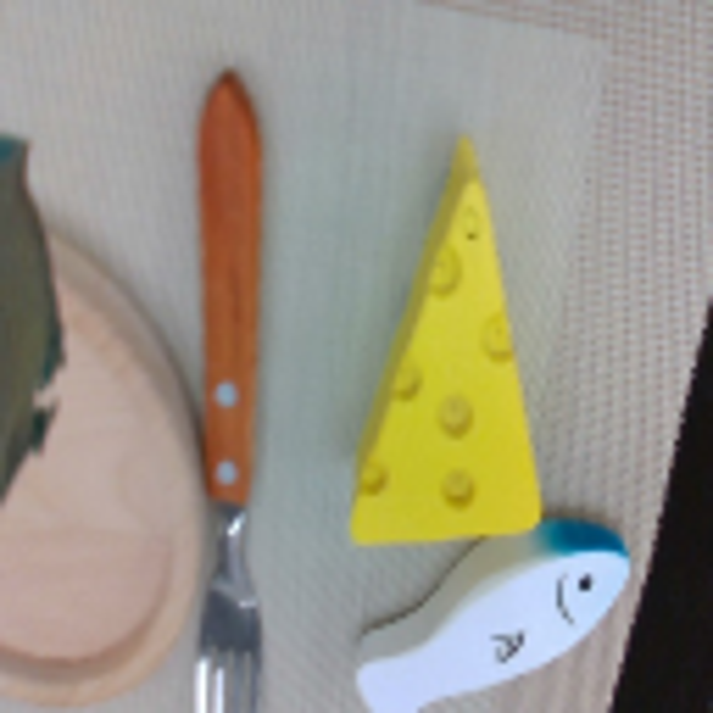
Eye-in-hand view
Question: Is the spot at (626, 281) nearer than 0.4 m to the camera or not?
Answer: yes

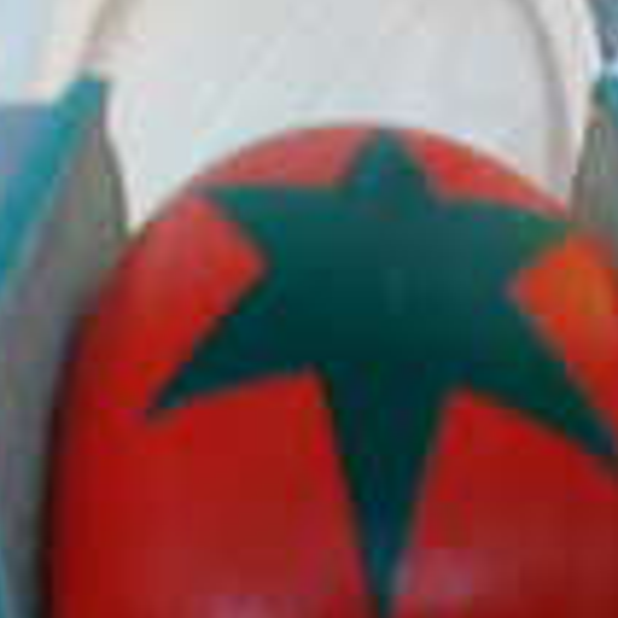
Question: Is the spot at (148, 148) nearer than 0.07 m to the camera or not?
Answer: no

